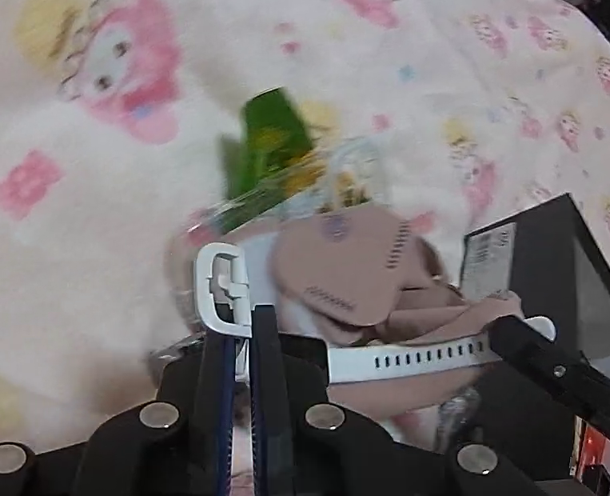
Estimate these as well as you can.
Tell me if point <278, 95> is farther away than point <485, 416>.
no
Does point <162, 234> sit beyond the 13 cm mark from the camera?
yes
Identify whichever of point <169, 322> and point <372, 85> lies farther from the camera. Tell me briefly.
Point <372, 85>, I'd say.
How far back from the lens is point <375, 335>? Use centimeters. Tell me briefly.
About 25.0 cm.
Depth to point <254, 198>, please. Use centimeters. Tell me briefly.
Around 25.2 cm.
If I drew a straight line from point <372, 85> to point <169, 322>, how long would it be? Use centimeters. Answer in a sentence.
It's about 26.6 cm.
distance from point <162, 234> to point <485, 416>? Use centimeters. Answer in a sentence.
I get 24.7 cm.
